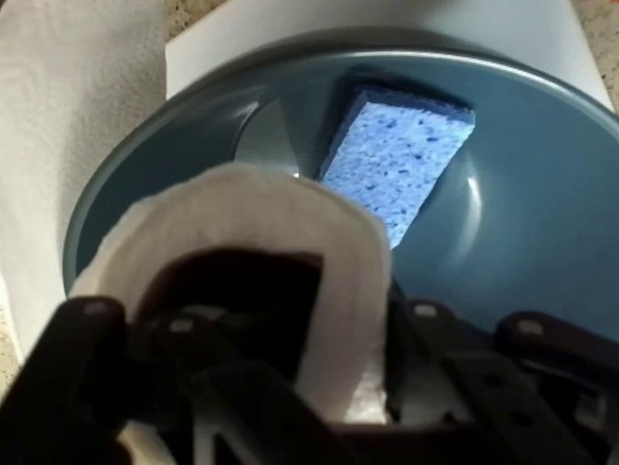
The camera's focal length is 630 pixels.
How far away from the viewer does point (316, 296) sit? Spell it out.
One hundred forty-two millimetres
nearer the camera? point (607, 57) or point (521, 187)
Point (521, 187)
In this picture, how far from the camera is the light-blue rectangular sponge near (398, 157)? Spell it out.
Two hundred ninety-one millimetres
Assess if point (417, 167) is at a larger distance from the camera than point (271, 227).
Yes
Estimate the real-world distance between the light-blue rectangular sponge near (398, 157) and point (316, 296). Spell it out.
One hundred sixty-one millimetres
